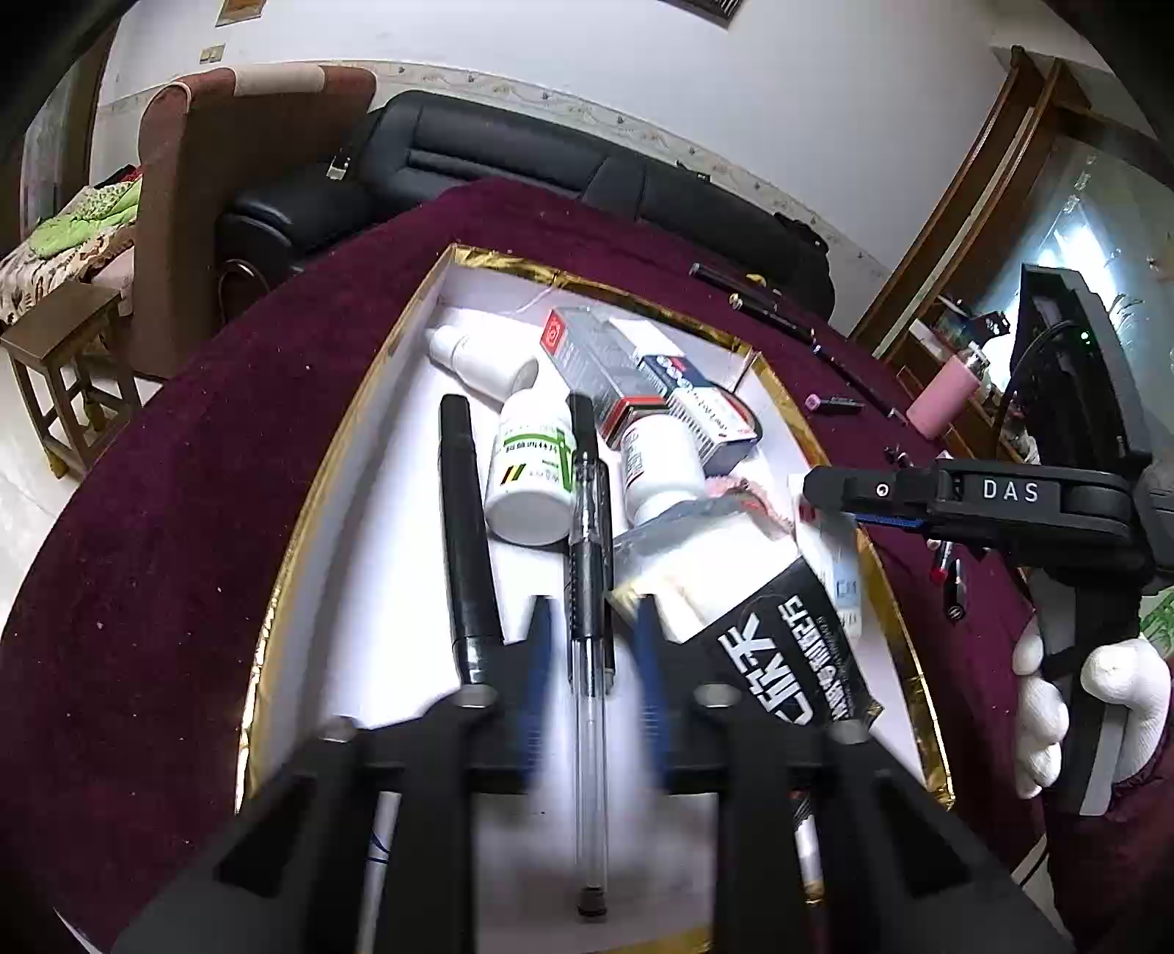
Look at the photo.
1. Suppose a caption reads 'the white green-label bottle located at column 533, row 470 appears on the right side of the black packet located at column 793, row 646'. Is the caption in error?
yes
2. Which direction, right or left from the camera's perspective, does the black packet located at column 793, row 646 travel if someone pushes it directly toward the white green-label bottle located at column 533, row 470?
left
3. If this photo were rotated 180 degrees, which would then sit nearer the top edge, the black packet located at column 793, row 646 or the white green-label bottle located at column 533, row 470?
the black packet
